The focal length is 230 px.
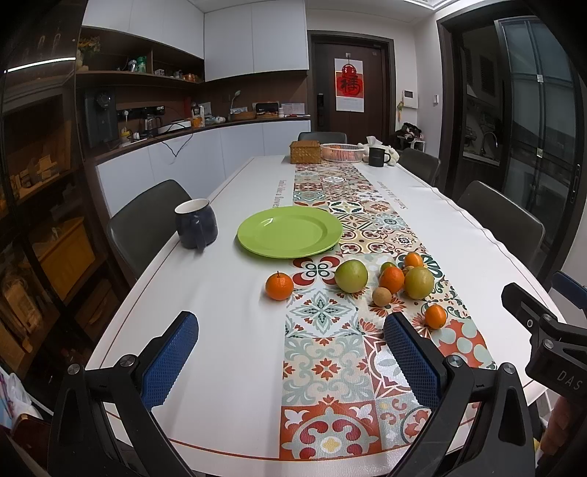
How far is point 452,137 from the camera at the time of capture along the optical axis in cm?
151.2

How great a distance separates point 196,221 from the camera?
0.408m

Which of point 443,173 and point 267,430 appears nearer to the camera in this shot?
point 267,430

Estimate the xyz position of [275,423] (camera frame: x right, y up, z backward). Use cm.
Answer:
(-1.5, -17.5, -17.6)

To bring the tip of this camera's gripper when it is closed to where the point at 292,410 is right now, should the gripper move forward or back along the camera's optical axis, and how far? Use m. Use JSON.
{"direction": "forward", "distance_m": 0.058}

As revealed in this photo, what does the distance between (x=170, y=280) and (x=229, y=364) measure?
21.4 cm

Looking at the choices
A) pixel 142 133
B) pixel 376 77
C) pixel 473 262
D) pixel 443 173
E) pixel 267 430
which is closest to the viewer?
pixel 267 430

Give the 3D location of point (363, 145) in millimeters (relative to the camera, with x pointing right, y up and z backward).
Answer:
(428, 612, -1180)

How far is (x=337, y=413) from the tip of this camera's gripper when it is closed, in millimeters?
150

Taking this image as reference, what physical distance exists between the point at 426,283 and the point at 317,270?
0.181 meters

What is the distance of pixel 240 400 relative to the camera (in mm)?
198

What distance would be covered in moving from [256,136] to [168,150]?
41.78 inches

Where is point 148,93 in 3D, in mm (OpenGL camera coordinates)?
(-1179, 1289, -1239)

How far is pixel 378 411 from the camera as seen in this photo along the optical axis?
0.177 metres

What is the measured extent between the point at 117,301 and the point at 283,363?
1187mm

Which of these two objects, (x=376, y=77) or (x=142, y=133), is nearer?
(x=142, y=133)

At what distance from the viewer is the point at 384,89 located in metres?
1.974

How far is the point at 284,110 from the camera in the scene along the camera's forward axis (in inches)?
80.60

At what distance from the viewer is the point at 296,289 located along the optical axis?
344mm

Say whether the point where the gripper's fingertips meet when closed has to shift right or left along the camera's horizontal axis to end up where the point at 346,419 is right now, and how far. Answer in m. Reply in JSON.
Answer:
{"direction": "right", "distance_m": 0.056}

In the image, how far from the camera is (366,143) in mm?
2384

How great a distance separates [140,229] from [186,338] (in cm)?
49.6

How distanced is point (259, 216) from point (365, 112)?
243.2 cm

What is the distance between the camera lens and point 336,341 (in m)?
0.262

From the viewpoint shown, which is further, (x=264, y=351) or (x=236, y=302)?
(x=236, y=302)

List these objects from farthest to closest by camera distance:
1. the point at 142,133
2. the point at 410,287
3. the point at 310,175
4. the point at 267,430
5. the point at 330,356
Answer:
1. the point at 142,133
2. the point at 310,175
3. the point at 410,287
4. the point at 330,356
5. the point at 267,430

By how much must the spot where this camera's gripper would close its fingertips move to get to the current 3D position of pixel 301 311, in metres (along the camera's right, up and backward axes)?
(0.015, -0.052, -0.176)
